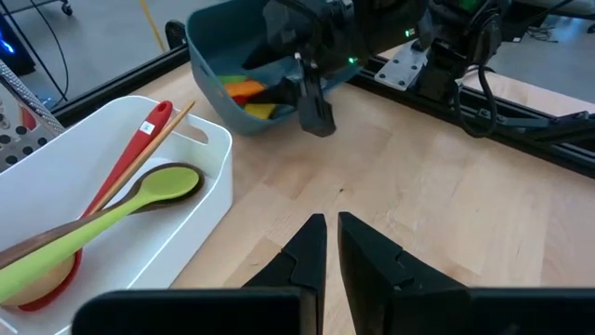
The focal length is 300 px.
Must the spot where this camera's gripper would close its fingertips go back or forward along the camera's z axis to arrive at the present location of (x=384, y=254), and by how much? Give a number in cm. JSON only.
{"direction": "back", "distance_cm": 3.7}

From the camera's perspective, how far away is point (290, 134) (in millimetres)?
387

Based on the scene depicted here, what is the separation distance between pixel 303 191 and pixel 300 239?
0.806 ft

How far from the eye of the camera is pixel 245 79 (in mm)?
399

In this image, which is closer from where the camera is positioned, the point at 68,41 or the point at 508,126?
the point at 508,126

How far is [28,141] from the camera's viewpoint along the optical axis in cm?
24.6

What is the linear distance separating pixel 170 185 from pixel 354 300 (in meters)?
0.249

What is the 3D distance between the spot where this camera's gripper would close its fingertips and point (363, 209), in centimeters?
21.4

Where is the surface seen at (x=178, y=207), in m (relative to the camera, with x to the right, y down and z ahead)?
(-0.120, 0.036, 0.299)

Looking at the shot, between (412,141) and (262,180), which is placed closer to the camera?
(262,180)

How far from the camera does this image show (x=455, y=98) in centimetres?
39.5

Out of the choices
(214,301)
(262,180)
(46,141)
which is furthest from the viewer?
(262,180)

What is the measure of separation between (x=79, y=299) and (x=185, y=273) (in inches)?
3.21

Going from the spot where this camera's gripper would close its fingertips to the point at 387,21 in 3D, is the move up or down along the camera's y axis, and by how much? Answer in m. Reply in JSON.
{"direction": "up", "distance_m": 0.153}

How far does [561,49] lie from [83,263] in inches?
128.96

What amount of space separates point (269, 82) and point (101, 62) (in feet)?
7.264

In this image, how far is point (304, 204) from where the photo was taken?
31.7cm

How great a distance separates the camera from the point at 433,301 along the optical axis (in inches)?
1.68

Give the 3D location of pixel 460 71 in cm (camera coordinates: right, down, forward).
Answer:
(20.4, -12.7, 38.0)

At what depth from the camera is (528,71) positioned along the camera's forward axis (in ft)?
7.100

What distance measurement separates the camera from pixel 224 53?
0.412 meters

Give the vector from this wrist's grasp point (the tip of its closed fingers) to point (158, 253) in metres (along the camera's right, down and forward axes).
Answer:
(-0.112, 0.040, 0.105)

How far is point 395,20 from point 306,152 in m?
0.168

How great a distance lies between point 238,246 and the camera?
0.927ft

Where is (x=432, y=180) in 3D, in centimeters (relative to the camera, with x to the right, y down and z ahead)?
(15.2, 1.1, 34.4)

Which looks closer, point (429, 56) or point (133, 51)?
point (429, 56)

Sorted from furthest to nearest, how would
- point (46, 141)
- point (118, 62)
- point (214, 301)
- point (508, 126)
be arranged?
point (118, 62)
point (508, 126)
point (46, 141)
point (214, 301)
